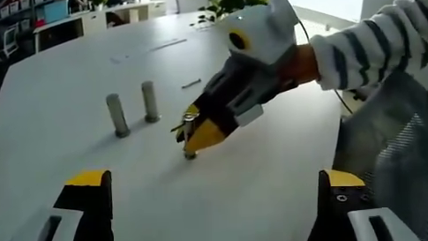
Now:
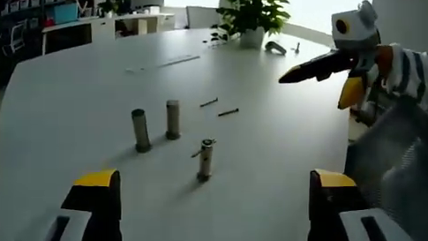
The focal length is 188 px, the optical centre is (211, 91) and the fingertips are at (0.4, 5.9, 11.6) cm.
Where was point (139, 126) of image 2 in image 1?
[115, 111]
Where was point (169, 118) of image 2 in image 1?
[146, 102]
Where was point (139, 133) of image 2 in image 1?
[116, 119]
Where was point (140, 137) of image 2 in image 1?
[117, 122]
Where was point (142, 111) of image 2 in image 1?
[116, 96]
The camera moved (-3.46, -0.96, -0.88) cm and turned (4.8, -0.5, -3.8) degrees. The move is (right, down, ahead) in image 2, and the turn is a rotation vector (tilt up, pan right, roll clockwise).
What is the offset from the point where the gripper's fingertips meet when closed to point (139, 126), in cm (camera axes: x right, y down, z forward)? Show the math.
Match in image 1: (115, 111)
Lens distortion: too large to triangulate
Depth by eye ≈ 24.1 cm
Right of the camera ≈ -10.0 cm
Down from the camera ≈ 4.8 cm
From the fingertips = (right, down, depth) - fingertips = (-10.0, 4.8, 24.1) - (0.4, 5.9, 11.6) = (-10.4, -1.1, 12.5) cm
Between the fingers? no
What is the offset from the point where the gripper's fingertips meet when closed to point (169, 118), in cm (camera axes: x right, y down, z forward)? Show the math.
Match in image 1: (146, 102)
Lens distortion: too large to triangulate
Depth by eye ≈ 28.1 cm
Right of the camera ≈ -6.4 cm
Down from the camera ≈ 4.2 cm
From the fingertips = (right, down, depth) - fingertips = (-6.4, 4.2, 28.1) - (0.4, 5.9, 11.6) = (-6.8, -1.7, 16.5) cm
Between the fingers? no
